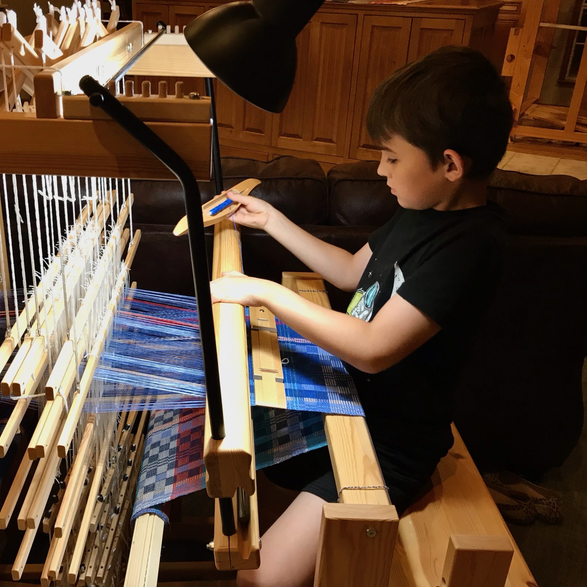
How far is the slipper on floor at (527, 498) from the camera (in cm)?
196.3
